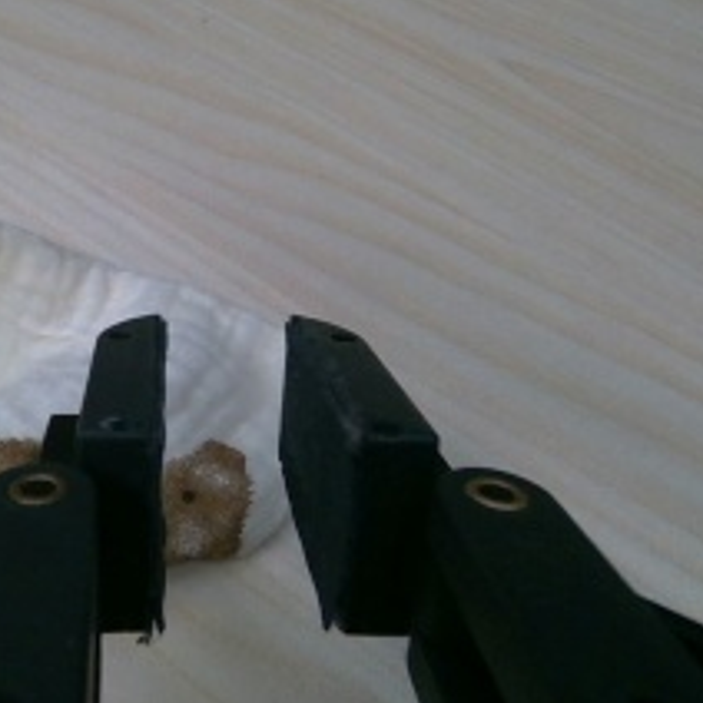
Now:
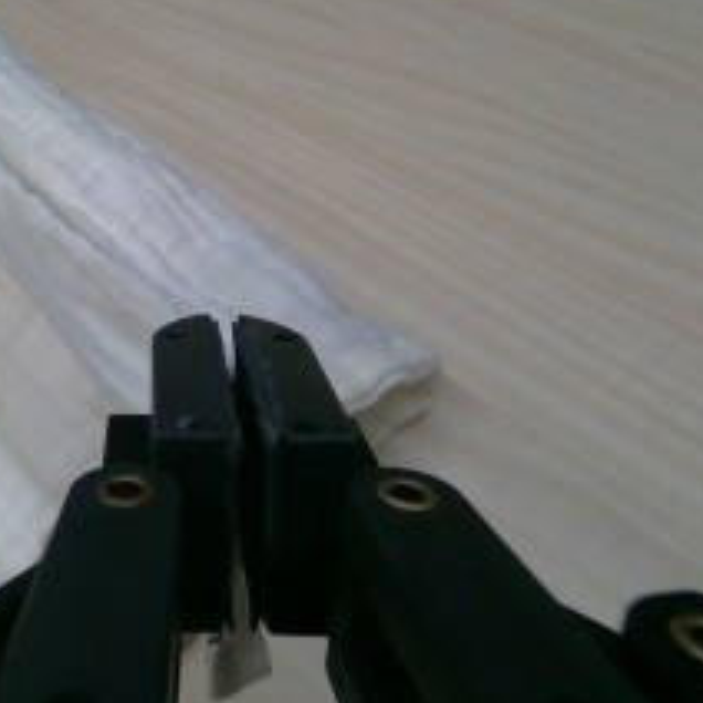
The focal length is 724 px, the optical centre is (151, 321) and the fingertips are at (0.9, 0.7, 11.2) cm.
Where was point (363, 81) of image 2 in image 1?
[171, 112]
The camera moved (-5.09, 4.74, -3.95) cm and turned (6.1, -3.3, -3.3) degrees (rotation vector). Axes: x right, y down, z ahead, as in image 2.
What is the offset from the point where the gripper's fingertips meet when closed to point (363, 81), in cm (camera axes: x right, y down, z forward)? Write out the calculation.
In image 1: (171, 112)
Lens distortion: small
Corrected for the turn = (171, 112) rotated by (-6.1, 3.3, 3.3) degrees = (221, 195)
Parallax in x = 221 - 363 = -142 px
Pixels from centre = 221 - 151 = 70 px
Depth = (focal length × move right - pixels from centre × move ahead) / parallax = (724 × (-5.09) - 70 × (-3.95)) / (-142) = (-3685.16 - (-276.5)) / (-142) = -3408.66 / (-142) = 24.0 cm
Right of the camera = (x - centre x) × depth / focal length = (363 - 151) × 24.0 / 724 = 7.0 cm
Down from the camera = (y - centre y) × depth / focal length = (81 - 321) × 24.0 / 724 = -8.0 cm
Offset = (right, down, depth) - fingertips = (7.0, -8.0, 24.0) - (0.9, 0.7, 11.2) = (6.1, -8.7, 12.8) cm
Would closing now pinch that exact spot? no
